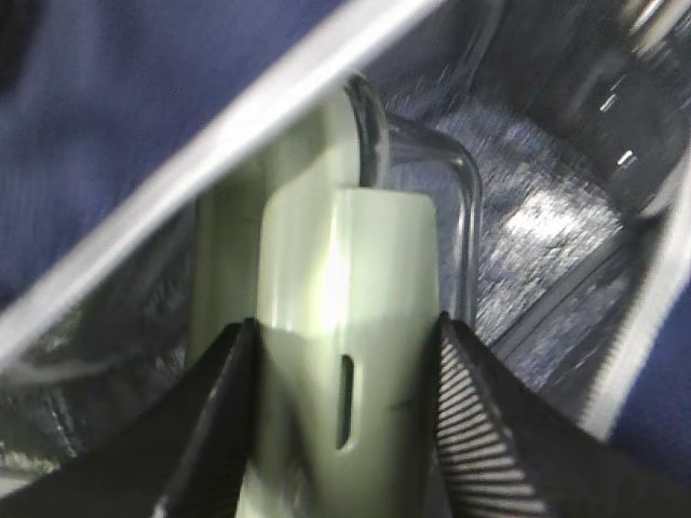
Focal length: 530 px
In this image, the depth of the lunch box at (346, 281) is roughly 10 cm.
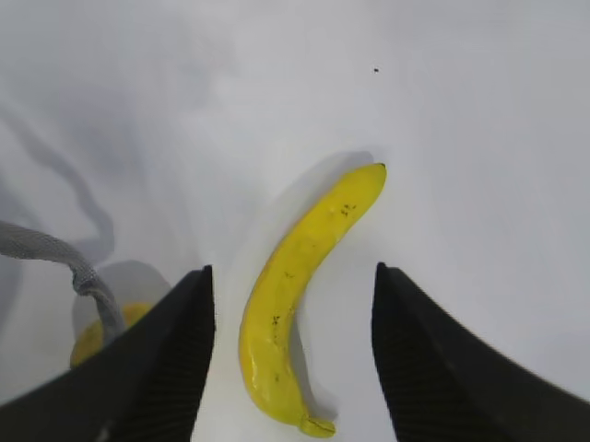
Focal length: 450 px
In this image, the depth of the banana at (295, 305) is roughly 32 cm.
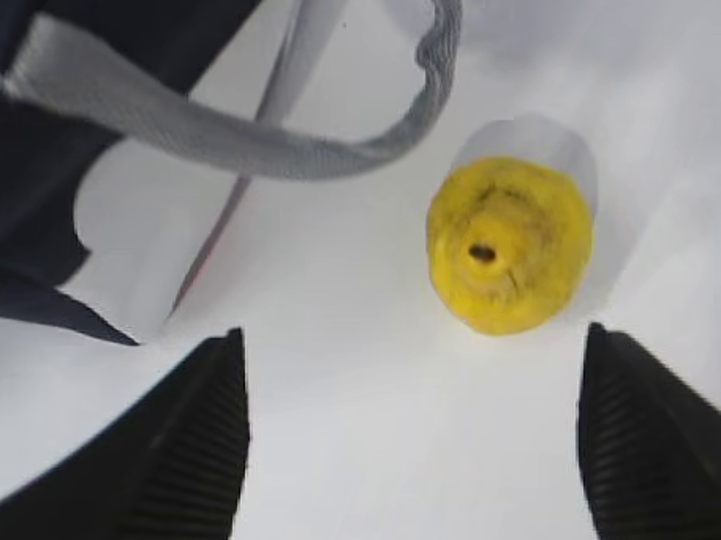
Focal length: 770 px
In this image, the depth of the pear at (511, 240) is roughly 29 cm.
